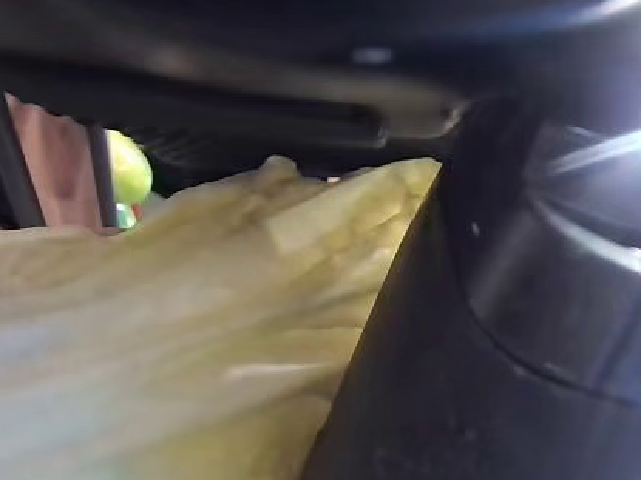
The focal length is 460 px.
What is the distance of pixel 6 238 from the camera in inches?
4.21

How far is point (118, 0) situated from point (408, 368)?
0.154ft

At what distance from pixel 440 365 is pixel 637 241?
2.5 centimetres

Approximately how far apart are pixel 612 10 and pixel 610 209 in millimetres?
19

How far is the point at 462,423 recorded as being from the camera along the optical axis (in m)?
0.049

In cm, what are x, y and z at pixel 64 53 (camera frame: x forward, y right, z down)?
(5.2, -2.6, -1.9)

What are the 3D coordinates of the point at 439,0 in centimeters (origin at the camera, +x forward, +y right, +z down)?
(4.4, 1.1, -2.2)

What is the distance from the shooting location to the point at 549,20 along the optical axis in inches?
1.69

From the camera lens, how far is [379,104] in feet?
0.173

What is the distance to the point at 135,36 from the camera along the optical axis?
48mm

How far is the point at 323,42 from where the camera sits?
4.6cm

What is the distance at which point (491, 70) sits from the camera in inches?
1.86

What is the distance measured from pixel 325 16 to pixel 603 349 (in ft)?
0.139

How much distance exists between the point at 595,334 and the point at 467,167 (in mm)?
22

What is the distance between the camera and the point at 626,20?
0.042 metres

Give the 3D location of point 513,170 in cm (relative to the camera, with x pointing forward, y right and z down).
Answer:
(4.7, 2.0, -0.7)

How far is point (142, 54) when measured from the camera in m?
0.049
